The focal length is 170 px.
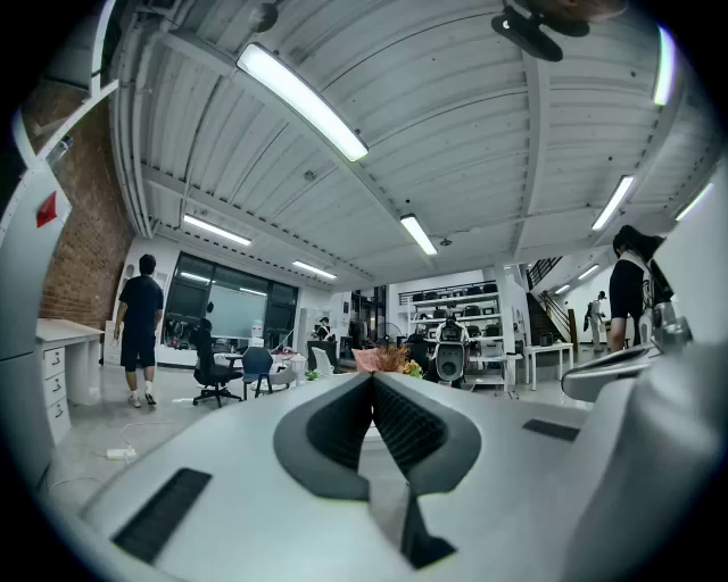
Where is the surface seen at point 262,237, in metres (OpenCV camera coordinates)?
(-2.099, -1.081, 3.028)

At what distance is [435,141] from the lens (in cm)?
130.7

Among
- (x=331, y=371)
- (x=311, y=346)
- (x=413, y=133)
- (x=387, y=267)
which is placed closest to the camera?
(x=413, y=133)

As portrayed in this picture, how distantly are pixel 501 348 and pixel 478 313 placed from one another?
801 millimetres

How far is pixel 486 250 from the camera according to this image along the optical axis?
3.224 m

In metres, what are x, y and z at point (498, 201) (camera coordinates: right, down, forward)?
(1.855, -1.271, 1.929)

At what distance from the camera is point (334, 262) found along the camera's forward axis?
3.875 meters

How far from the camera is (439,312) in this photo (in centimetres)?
356.4

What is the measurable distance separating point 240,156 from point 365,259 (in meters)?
3.051

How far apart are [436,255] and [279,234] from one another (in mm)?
3179

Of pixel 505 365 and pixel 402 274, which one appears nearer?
pixel 505 365

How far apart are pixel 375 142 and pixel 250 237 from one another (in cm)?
294.8

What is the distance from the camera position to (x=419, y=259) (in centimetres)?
387.4

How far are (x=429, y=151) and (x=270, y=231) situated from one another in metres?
2.640

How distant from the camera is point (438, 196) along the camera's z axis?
2.013 meters

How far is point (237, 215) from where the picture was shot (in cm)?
217.4

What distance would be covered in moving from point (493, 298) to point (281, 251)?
184.89 inches

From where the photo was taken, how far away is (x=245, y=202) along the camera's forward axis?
2080 mm

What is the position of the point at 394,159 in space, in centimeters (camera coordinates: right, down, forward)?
(28.0, -140.6, 156.3)

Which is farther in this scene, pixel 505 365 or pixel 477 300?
pixel 477 300

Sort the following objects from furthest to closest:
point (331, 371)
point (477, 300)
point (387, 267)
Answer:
point (387, 267) > point (477, 300) > point (331, 371)

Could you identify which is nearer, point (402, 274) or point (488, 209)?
point (488, 209)

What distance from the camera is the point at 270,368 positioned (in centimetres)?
213.9
